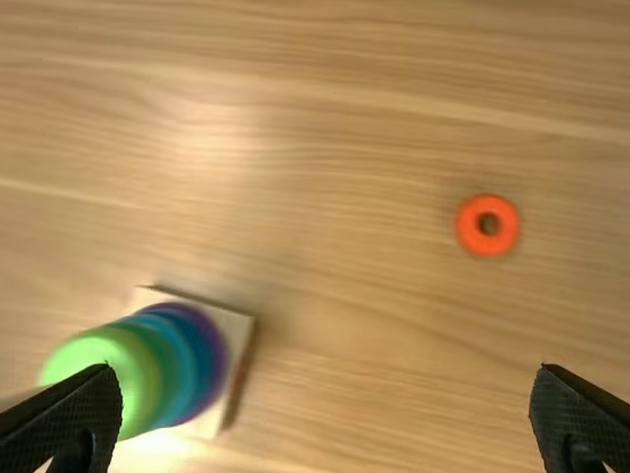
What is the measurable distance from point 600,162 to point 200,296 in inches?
12.12

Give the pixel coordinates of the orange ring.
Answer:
[487,247]

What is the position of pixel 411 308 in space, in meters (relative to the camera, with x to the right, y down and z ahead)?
(0.068, 0.050, 0.309)

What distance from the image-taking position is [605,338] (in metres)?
0.296

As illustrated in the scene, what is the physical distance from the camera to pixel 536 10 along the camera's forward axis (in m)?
0.329

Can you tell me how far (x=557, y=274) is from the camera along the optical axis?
0.997 feet

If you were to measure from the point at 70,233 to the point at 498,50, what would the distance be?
14.08 inches

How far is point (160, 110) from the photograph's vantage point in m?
0.343

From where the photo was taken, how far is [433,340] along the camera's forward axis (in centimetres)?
30.5

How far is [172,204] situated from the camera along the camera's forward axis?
332 millimetres

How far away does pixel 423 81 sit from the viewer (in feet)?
1.080

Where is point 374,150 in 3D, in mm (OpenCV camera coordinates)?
(44, -65, 325)

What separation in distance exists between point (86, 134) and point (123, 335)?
0.207 m

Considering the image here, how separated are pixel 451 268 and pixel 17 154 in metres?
0.348

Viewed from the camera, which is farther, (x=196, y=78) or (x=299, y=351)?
(x=196, y=78)

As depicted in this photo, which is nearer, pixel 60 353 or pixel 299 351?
pixel 60 353

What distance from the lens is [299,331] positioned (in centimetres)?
31.3

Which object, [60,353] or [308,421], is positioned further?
[308,421]
